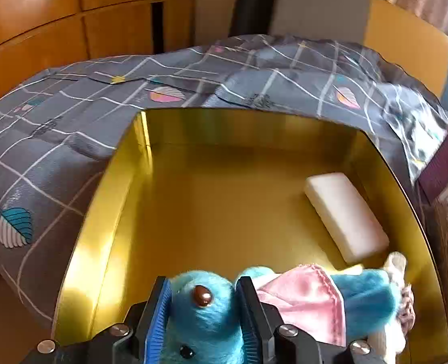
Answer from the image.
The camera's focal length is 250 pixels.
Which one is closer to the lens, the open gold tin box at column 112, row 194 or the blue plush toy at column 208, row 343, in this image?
the blue plush toy
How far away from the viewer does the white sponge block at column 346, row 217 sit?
around 217 millimetres
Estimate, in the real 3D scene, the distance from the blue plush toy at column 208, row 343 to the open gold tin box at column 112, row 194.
around 159 millimetres
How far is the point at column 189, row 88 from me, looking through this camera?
around 419 millimetres
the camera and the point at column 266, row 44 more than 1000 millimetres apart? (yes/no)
no
